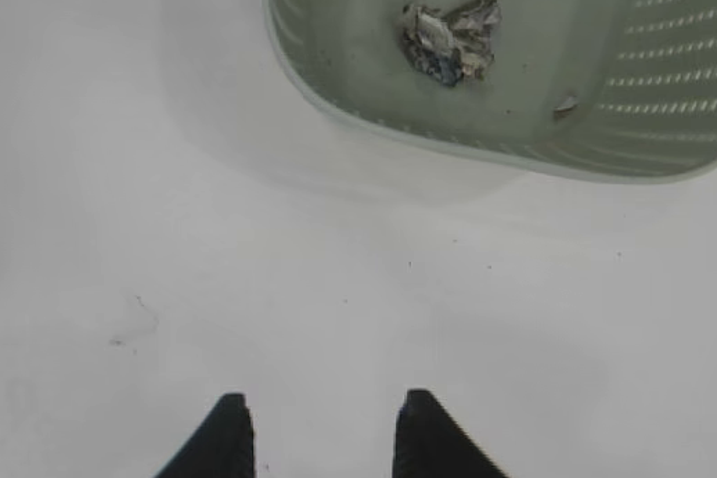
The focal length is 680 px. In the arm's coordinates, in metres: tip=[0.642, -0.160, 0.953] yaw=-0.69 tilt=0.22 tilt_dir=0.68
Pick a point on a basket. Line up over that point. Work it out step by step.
Basket: pixel (659, 45)
Going straight down, the gripper lands at: (295, 248)
Error right in the picture ≈ 0.133 m
Error up in the picture ≈ 0.079 m
Picture right, in the arm's axes = (cos(yaw), sin(yaw)) = (cos(-0.69), sin(-0.69)) = (0.771, -0.637)
Picture up, in the arm's axes = (-sin(yaw), cos(yaw)) = (0.637, 0.771)
Move = error right × picture right + error up × picture up = 0.133 × (0.771, -0.637) + 0.079 × (0.637, 0.771) = (0.153, -0.024) m
Goal = tip + move = (0.642, -0.160) + (0.153, -0.024) = (0.795, -0.184) m
Distance to move = √(0.153² + (-0.024)²) = 0.155 m
Lined up before moving (within 0.02 m)? 0.155 ≥ 0.02, so no
